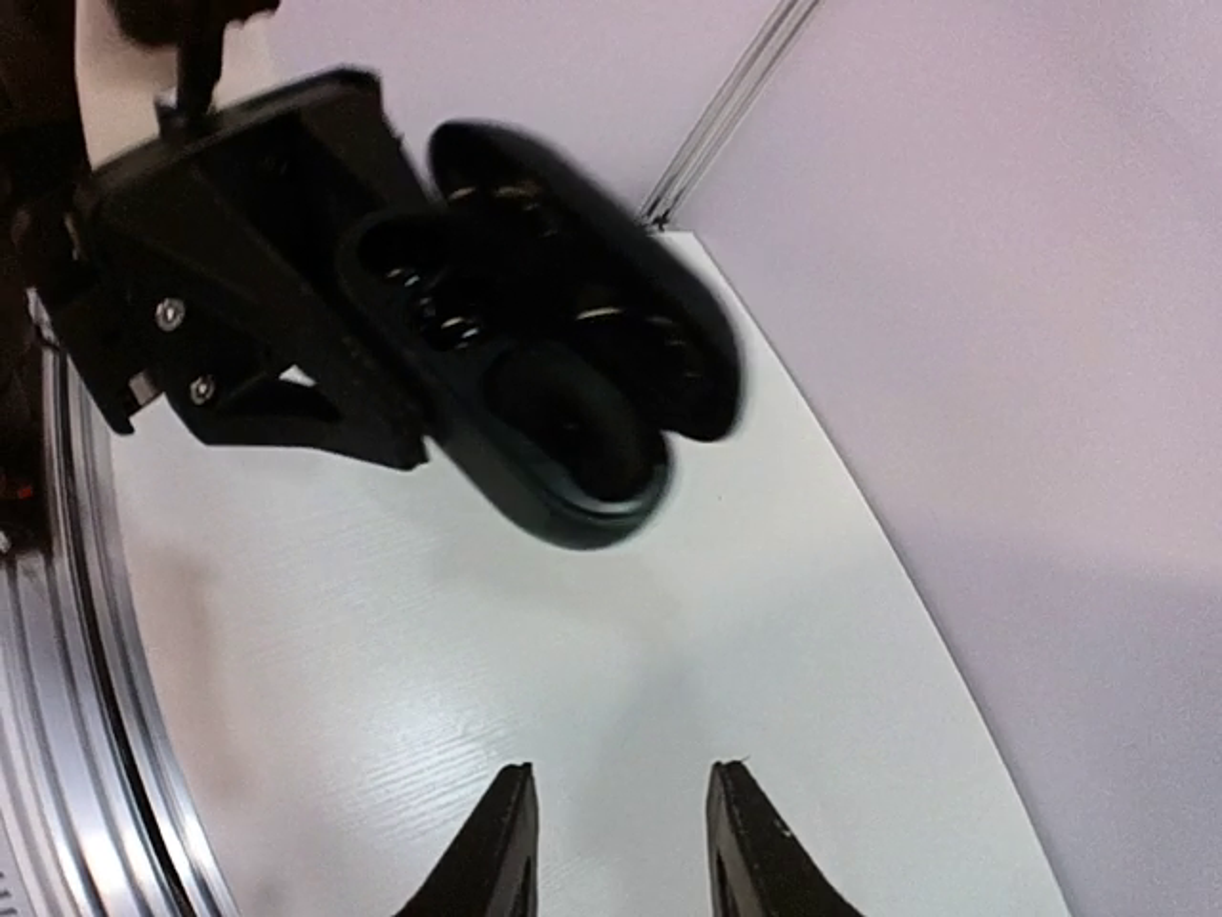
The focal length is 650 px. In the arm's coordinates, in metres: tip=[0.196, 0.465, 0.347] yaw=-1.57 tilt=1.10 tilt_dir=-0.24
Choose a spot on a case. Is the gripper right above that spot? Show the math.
Case: pixel (554, 392)
Where the gripper would land: (389, 828)
Gap right in the picture ≈ -0.024 m, after correcting for the viewing angle (in raw pixels, the point is right of the landing spot)
Gap up in the picture ≈ 0.049 m
Picture right, in the arm's axes = (cos(yaw), sin(yaw)) = (cos(-1.57), sin(-1.57)) = (0.001, -1.000)
Picture up, in the arm's axes = (-sin(yaw), cos(yaw)) = (1.000, 0.001)
Move = gap right · picture right + gap up · picture up = -0.024 · (0.001, -1.000) + 0.049 · (1.000, 0.001) = (0.049, 0.024) m
Target = tip + move = (0.196, 0.465) + (0.049, 0.024) = (0.245, 0.489) m
Distance to move = √(0.049² + 0.024²) = 0.055 m
Lined up (within 0.02 m)? 0.055 ≥ 0.02, so no
